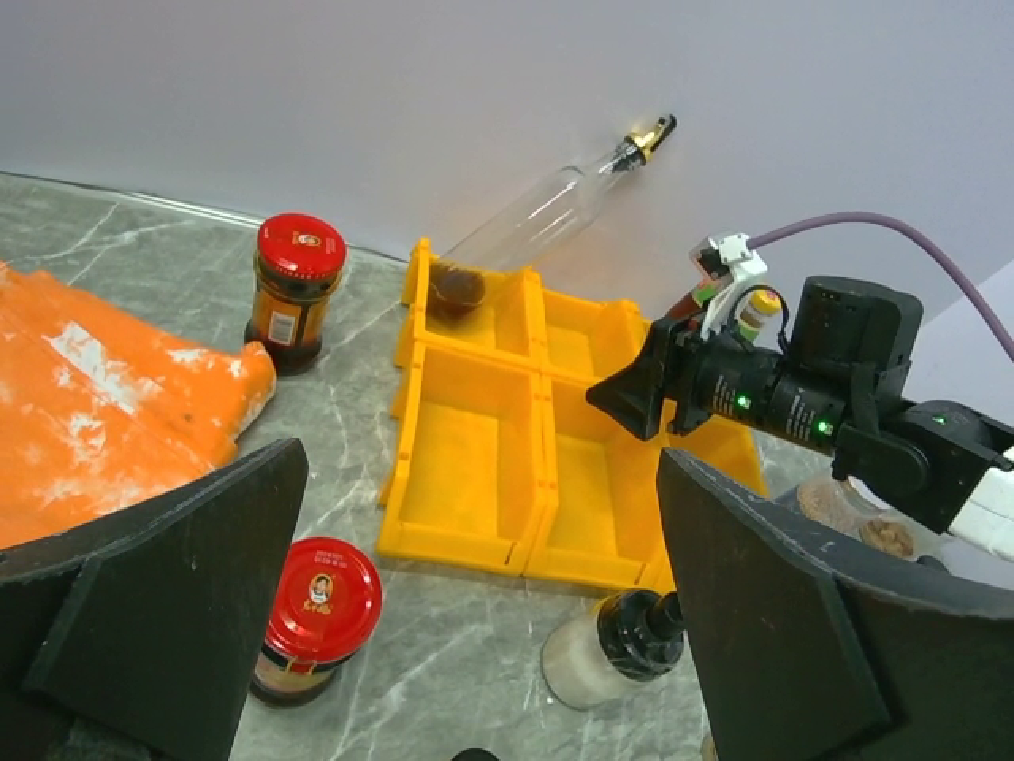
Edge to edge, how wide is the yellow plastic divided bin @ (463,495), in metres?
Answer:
Maybe 0.119 metres.
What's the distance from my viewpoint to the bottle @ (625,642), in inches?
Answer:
It's about 16.2 inches away.
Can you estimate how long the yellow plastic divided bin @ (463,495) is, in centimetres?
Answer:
17.7 centimetres or so.
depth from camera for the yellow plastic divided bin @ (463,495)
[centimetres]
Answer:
54.9 centimetres from the camera.
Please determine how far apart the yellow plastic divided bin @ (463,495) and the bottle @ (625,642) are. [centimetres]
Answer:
Roughly 19.6 centimetres.
